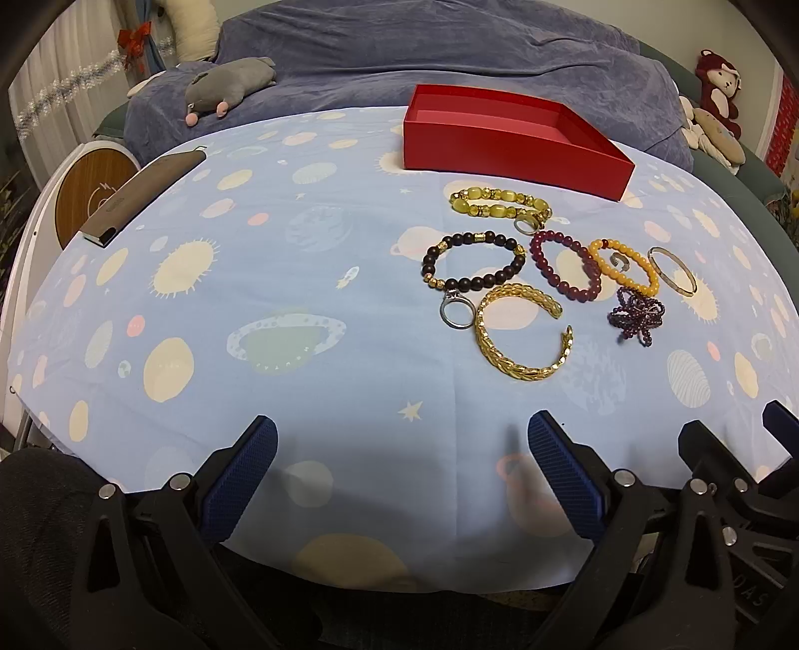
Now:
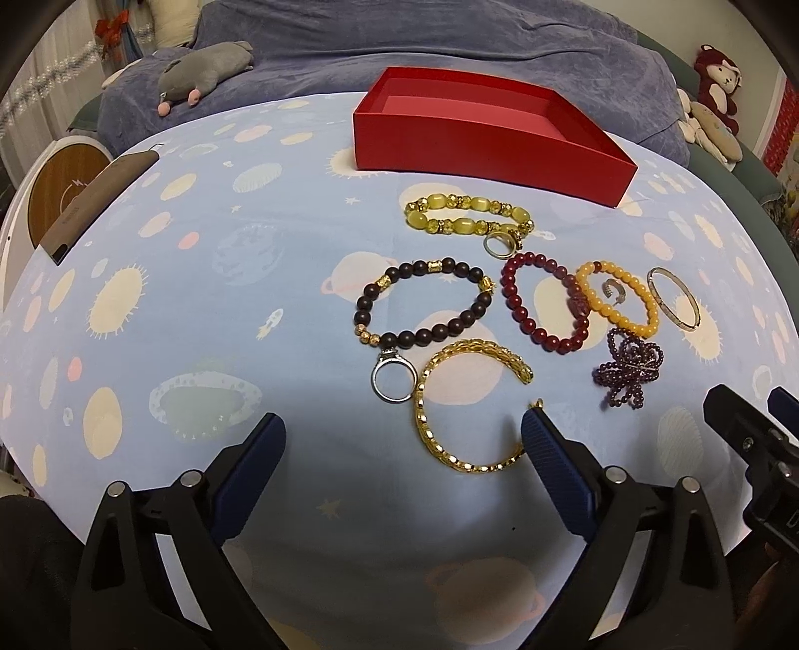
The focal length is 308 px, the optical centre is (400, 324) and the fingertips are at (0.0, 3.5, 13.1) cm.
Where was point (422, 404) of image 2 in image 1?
[483, 325]
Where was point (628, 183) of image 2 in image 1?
[628, 179]
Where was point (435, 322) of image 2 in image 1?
[485, 273]
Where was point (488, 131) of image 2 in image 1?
[510, 138]
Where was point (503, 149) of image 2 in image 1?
[524, 153]
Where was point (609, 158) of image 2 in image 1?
[610, 158]
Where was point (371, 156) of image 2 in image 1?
[417, 157]
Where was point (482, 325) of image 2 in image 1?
[519, 278]
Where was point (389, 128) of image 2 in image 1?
[431, 135]
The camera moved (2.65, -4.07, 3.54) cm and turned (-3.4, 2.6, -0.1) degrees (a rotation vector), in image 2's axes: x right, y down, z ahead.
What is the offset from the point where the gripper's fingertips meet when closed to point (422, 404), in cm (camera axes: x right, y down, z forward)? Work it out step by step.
Same point in image 1: (483, 325)
Lens distortion: small
Corrected for the turn = (483, 325) rotated by (3.4, -2.6, 0.1) degrees = (468, 307)
Disparity in y = 307 - 404 = -97 px
Pixels from centre = 307 - 324 = -17 px
Depth = (focal length * move down - pixels from centre * move ahead) / disparity = (308 * (-4.07) - (-17) * 3.54) / (-97) = (-1253.56 - (-60.18)) / (-97) = -1193.38 / (-97) = 12.3 cm
Right of the camera = (x - centre x) * depth / focal length = (422 - 400) * 12.3 / 308 = 0.9 cm
Down from the camera = (y - centre y) * depth / focal length = (404 - 324) * 12.3 / 308 = 3.2 cm
From the fingertips = (right, down, depth) - fingertips = (0.9, 3.2, 12.3) - (0.0, 3.5, 13.1) = (0.9, -0.3, -0.8) cm
Would closing now pinch that exact spot? yes
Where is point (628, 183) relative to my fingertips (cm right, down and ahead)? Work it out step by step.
Same point in image 1: (628, 179)
Lens distortion: too large to triangulate
Depth by eye ~ 19.3 cm
Right of the camera ~ 20.1 cm
Down from the camera ~ -12.4 cm
From the fingertips = (right, down, depth) - fingertips = (20.1, -12.4, 19.3) - (0.0, 3.5, 13.1) = (20.1, -15.9, 6.2) cm
Would closing now pinch that exact spot? no
